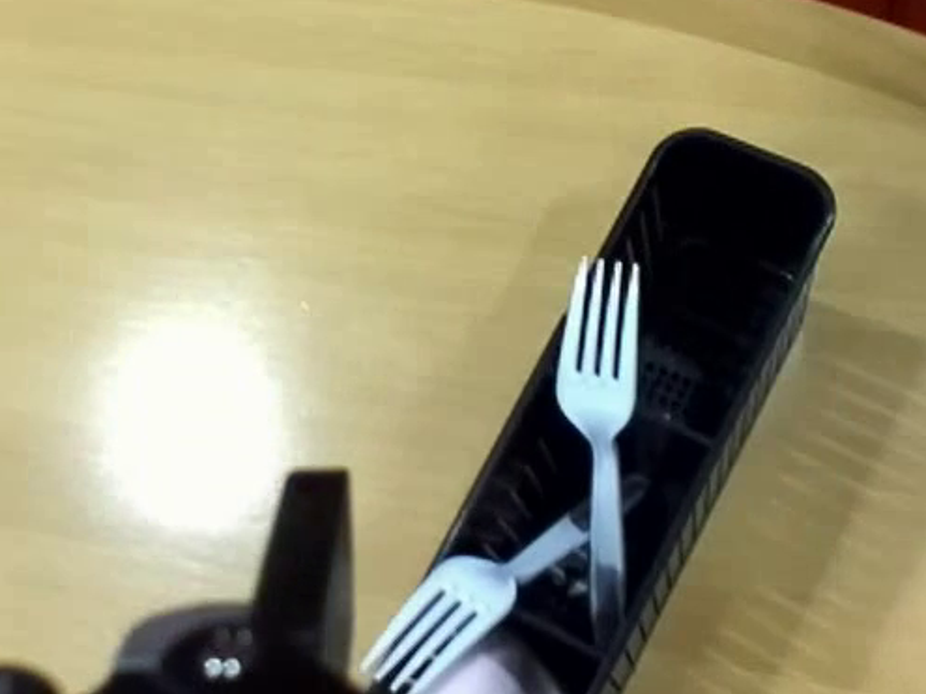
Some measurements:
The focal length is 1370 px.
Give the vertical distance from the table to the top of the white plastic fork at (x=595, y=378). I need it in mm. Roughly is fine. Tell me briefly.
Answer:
It reaches 127 mm.
